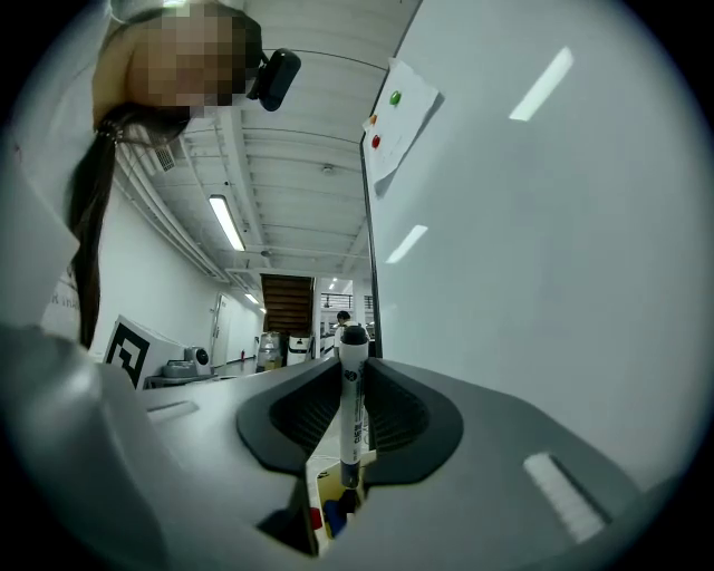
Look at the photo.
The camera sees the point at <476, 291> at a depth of 10 cm.
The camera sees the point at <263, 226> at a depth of 244 cm.
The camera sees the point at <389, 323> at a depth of 23 cm.
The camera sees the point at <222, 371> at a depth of 355 cm.
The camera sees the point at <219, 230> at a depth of 233 cm.
